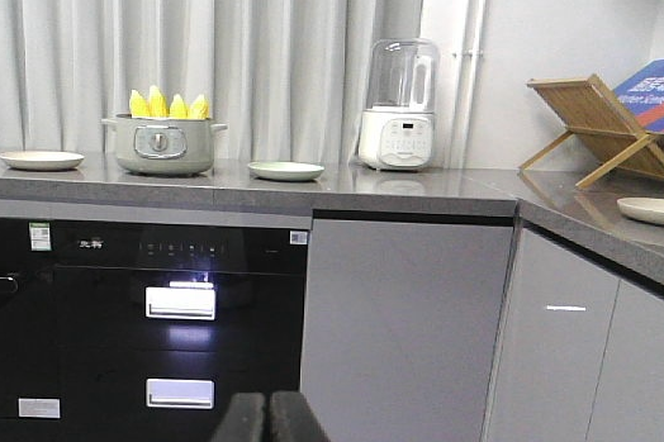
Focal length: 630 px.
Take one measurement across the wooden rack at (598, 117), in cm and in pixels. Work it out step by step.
Real span ≈ 23.8 cm
Edge pixels: (596, 179), (600, 79)
Apparent span = √((600 - 596)² + (179 - 79)²) = 100 px
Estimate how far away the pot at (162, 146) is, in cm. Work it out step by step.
Real span ≈ 12.8 cm
Edge pixels: (161, 173), (164, 117)
Apparent span = √((164 - 161)² + (173 - 117)²) = 56 px
Depth = focal length · real span / apparent span = 630 · 12.8 / 56 = 144.0 cm
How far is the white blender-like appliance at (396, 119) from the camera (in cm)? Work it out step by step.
Real span ≈ 36.6 cm
Edge pixels: (394, 168), (401, 39)
Apparent span = √((401 - 394)² + (168 - 39)²) = 129 px
Depth = focal length · real span / apparent span = 630 · 36.6 / 129 = 178.7 cm
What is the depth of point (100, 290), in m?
1.48
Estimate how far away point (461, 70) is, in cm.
193.9
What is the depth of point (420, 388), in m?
1.57
